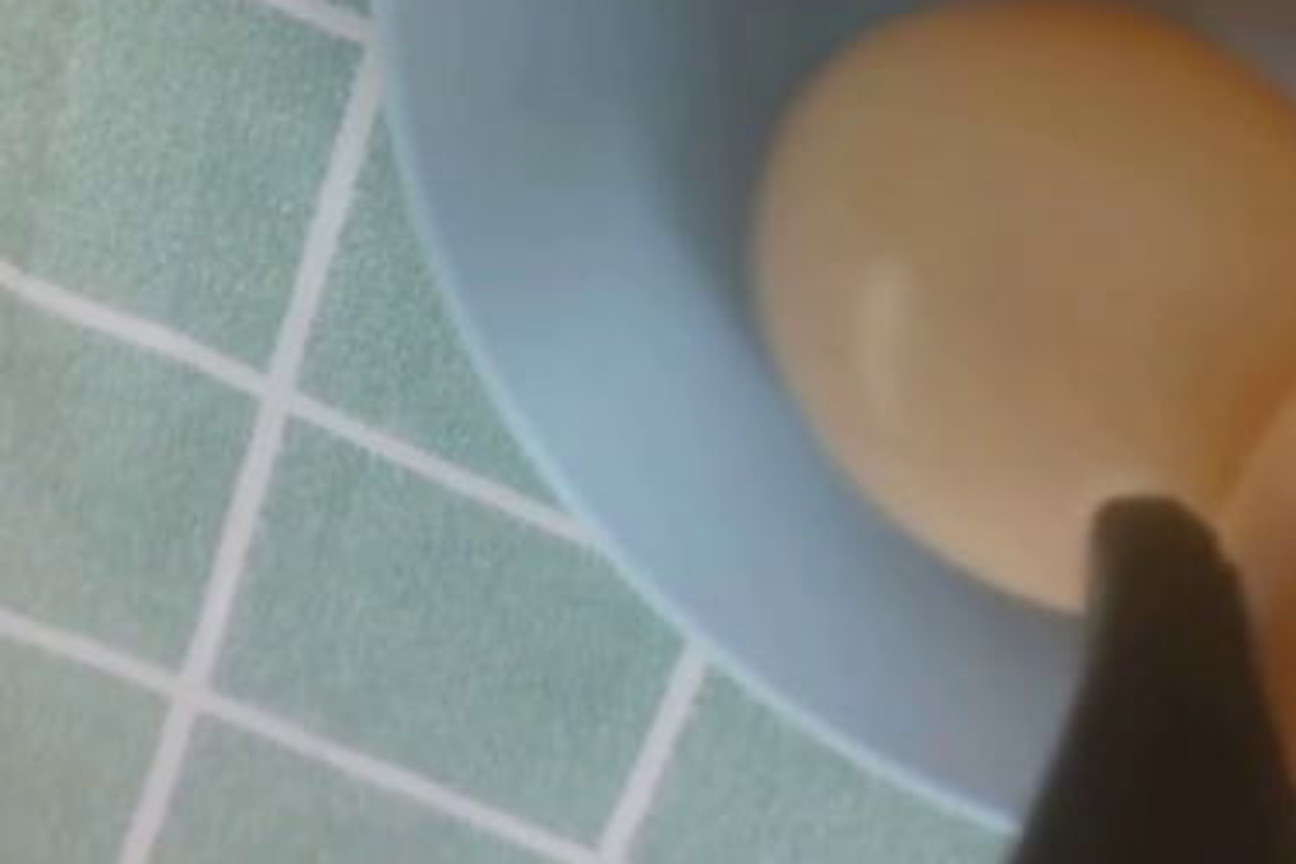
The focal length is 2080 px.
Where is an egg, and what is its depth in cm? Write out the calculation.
Location: (1059, 250)
Opposite edges: (858, 483), (1218, 54)
Size in pixels = sqrt((1218 - 858)^2 + (483 - 54)^2) = 560 px
Actual size: about 4.1 cm
Depth = focal length * actual size / size in pixels = 2080 * 4.1 / 560 = 15.2 cm
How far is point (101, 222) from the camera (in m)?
0.204
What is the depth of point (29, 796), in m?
0.237
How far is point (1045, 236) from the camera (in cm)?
14.3
